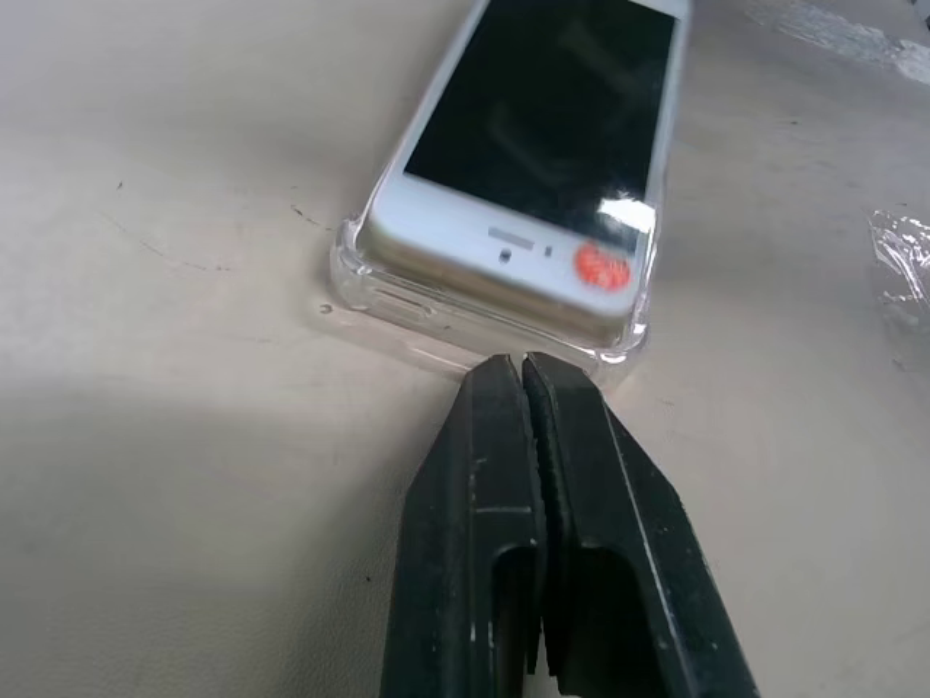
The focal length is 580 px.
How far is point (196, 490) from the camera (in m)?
0.088
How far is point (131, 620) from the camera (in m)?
0.078
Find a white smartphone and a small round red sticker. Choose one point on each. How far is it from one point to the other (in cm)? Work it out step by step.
White smartphone: at (520, 182), depth ≈ 11.5 cm
Small round red sticker: at (602, 269), depth ≈ 10.8 cm
Difference in the image plane ≈ 2.4 cm
Depth difference = 11.5 - 10.8 = 0.7 cm
Distance = √(difference in the image plane² + depth difference²) = √(2.4² + 0.7²) = 2.5 cm
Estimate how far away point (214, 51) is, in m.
0.133
